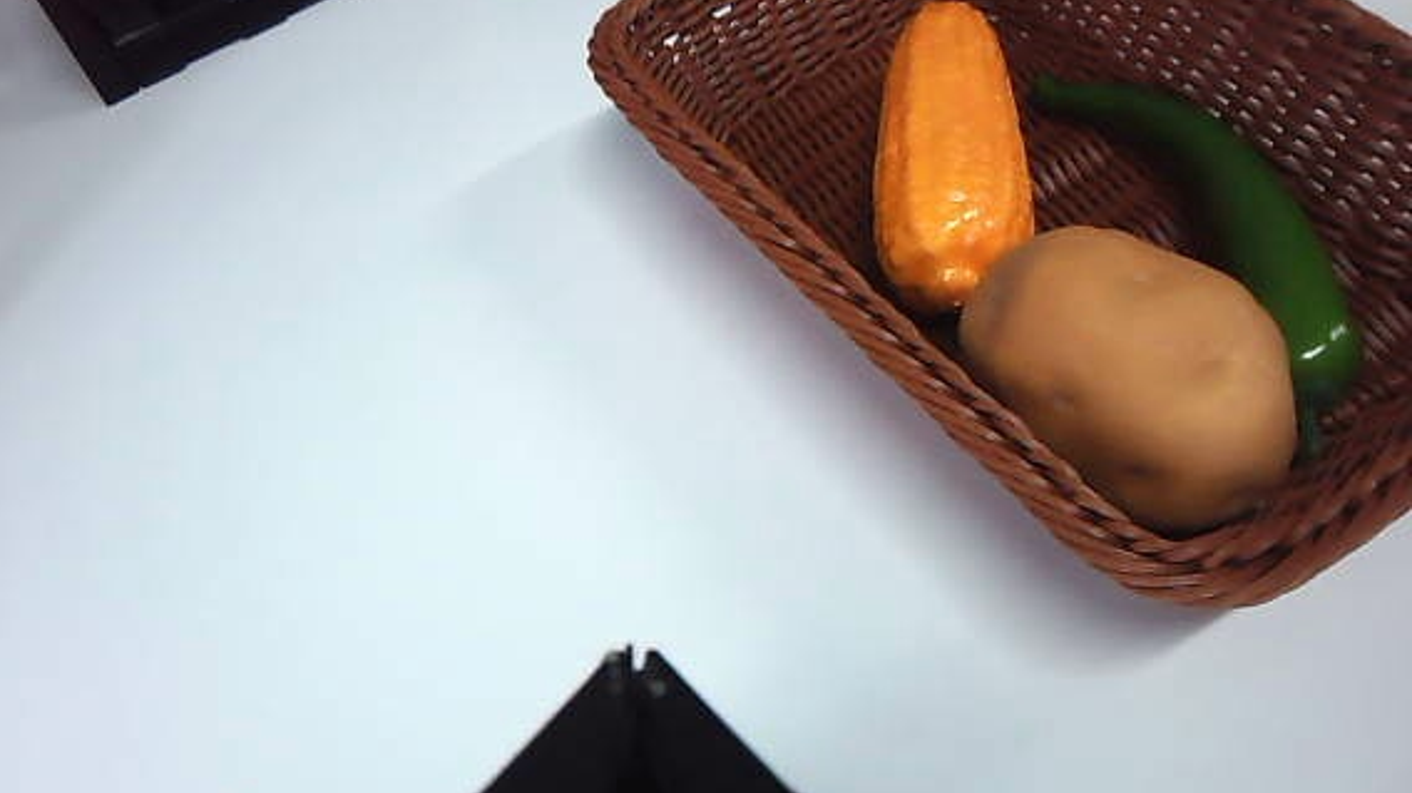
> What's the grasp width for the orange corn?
4.7 cm
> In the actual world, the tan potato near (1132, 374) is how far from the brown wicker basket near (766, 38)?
21.1 cm
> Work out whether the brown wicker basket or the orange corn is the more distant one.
the brown wicker basket
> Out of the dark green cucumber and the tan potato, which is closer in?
the tan potato
